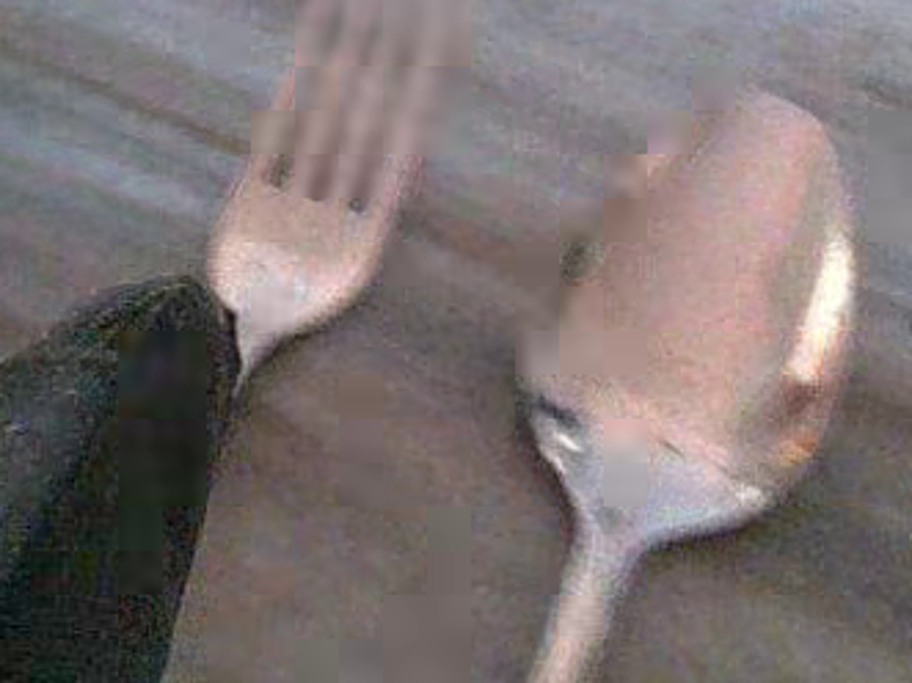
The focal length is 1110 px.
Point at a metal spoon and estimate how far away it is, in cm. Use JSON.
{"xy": [681, 381], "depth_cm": 13.9}
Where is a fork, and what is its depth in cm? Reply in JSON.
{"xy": [309, 216], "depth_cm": 16.2}
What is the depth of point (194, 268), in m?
0.156
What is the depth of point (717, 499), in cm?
13.2
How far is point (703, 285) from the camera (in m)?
0.146
